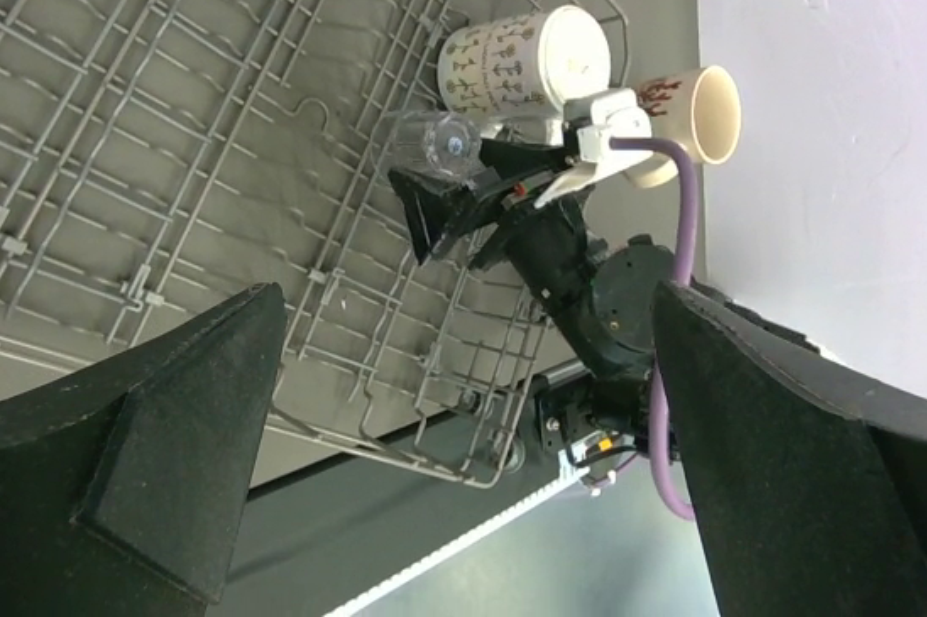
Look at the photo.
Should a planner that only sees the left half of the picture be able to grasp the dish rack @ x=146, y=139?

yes

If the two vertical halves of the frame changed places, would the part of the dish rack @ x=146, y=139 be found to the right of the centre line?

yes

